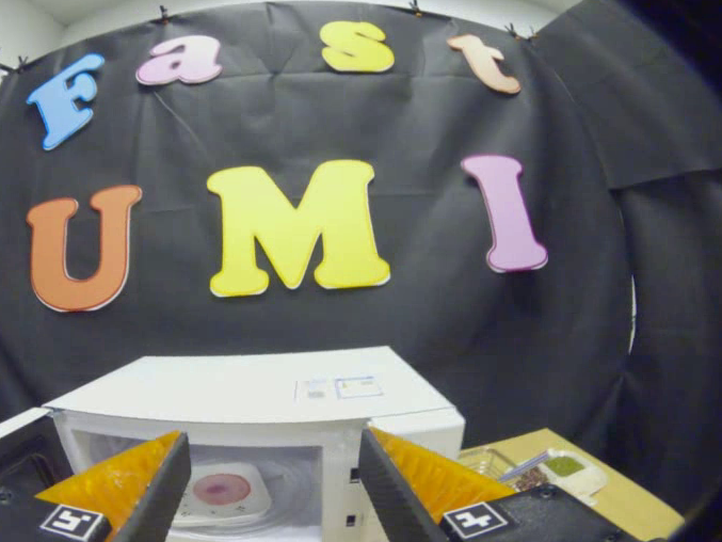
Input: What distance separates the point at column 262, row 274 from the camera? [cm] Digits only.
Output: 64.3
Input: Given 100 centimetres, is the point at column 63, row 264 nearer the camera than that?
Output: Yes.
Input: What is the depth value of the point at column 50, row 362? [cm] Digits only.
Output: 49.8
